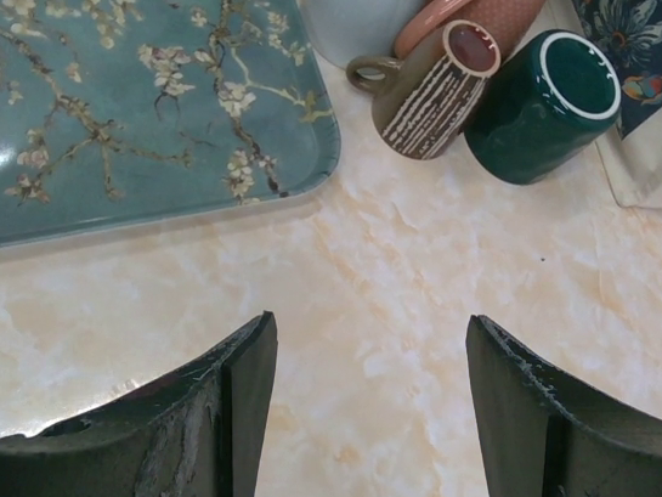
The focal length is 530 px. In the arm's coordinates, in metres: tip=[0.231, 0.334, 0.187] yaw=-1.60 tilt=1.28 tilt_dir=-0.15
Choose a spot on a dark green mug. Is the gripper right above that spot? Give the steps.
Dark green mug: pixel (548, 107)
Where the gripper would land: (257, 397)
Offset right in the image ≈ 0.156 m
Offset up in the image ≈ 0.185 m
Image right, in the arm's axes = (cos(yaw), sin(yaw)) = (cos(-1.60), sin(-1.60)) = (-0.029, -1.000)
Image up, in the arm's axes = (-sin(yaw), cos(yaw)) = (1.000, -0.029)
Move = offset right × image right + offset up × image up = 0.156 × (-0.029, -1.000) + 0.185 × (1.000, -0.029) = (0.180, -0.161) m
New position = tip + move = (0.231, 0.334) + (0.180, -0.161) = (0.411, 0.173) m
Distance to move = √(0.180² + (-0.161)²) = 0.241 m
Lined up (within 0.02 m)? 0.241 ≥ 0.02, so no
